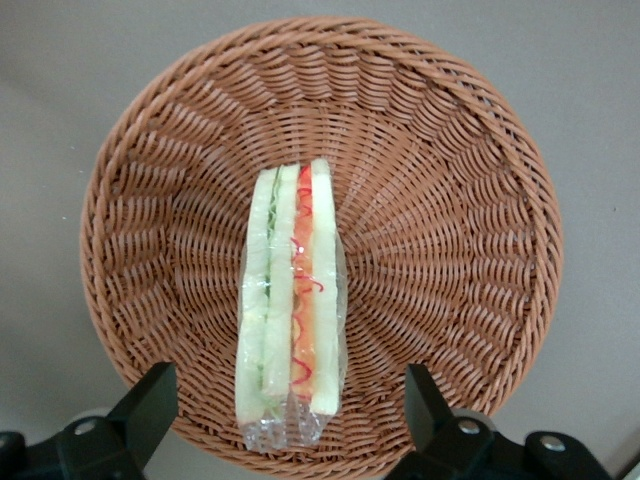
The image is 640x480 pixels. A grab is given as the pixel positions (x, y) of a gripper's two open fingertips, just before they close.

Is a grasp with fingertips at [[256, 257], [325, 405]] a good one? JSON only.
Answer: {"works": false, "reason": "slips"}

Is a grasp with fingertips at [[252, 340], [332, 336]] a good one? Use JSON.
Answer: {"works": false, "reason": "too_narrow"}

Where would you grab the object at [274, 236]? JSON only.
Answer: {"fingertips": [[207, 316], [376, 320]]}

